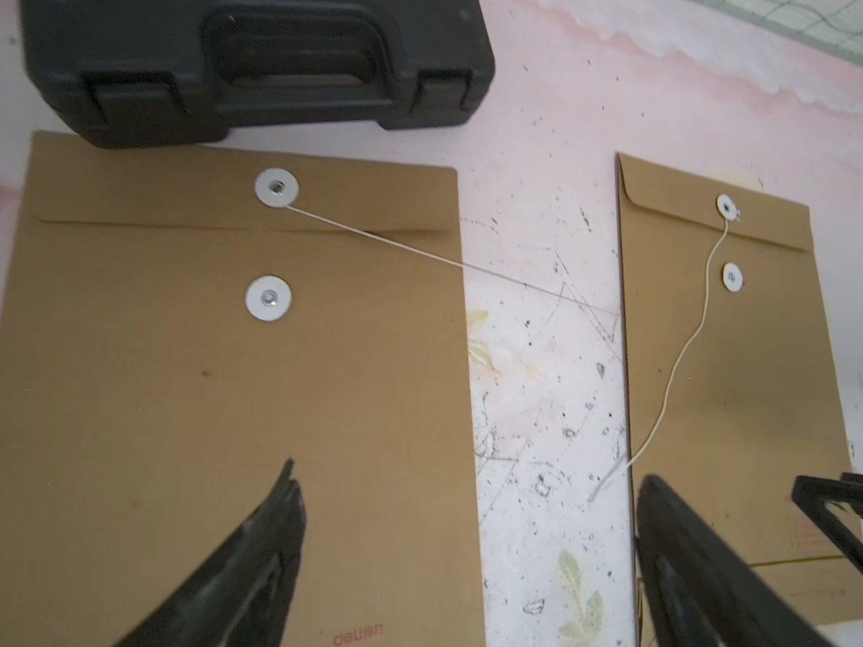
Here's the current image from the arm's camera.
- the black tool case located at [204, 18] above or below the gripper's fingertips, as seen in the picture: Above
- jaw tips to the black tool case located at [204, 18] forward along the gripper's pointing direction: 17.3 centimeters
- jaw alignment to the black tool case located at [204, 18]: Left: 13.1 centimeters and up: 9.7 centimeters
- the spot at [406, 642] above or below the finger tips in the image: Below
